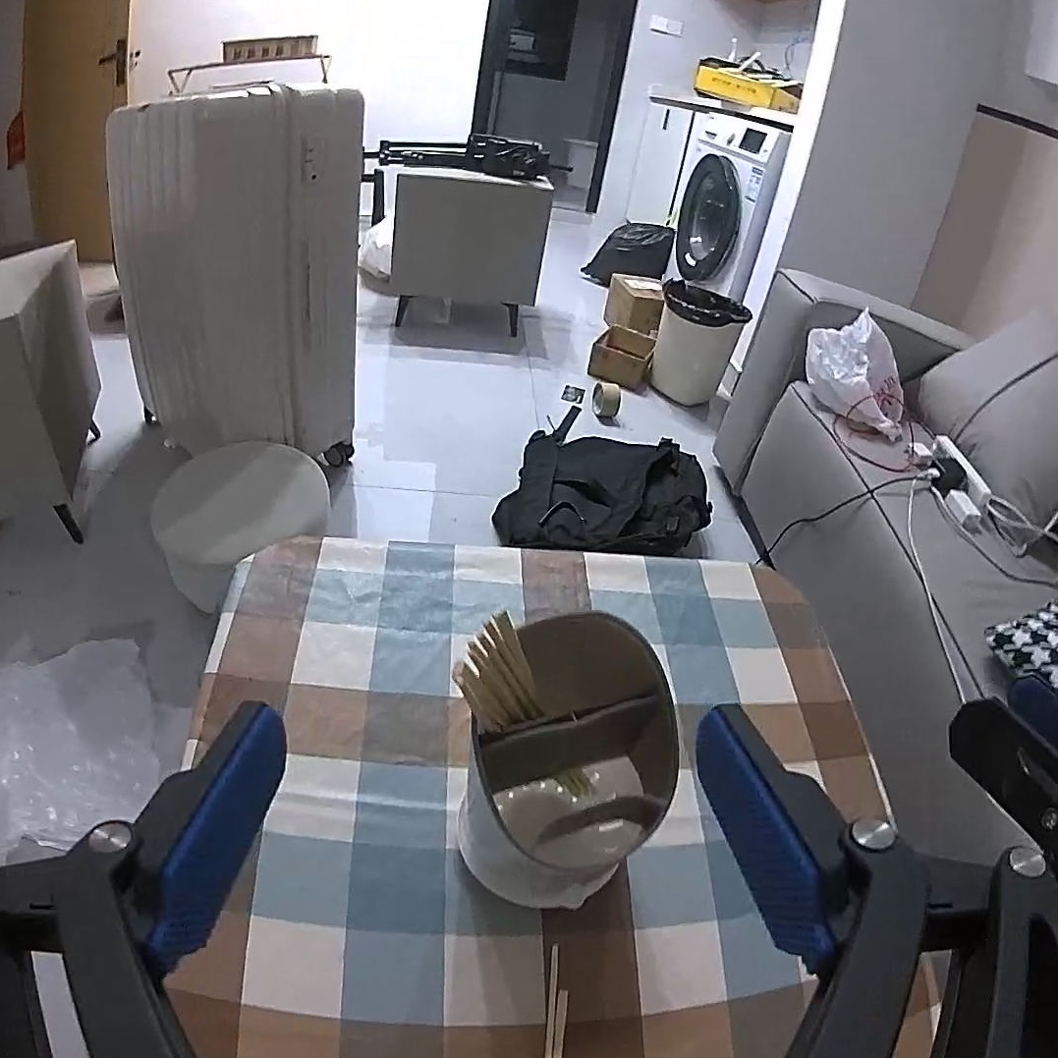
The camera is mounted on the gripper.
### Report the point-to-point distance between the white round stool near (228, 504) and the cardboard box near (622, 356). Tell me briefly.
~1.126m

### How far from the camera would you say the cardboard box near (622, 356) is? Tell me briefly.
Looks like 1.535m.

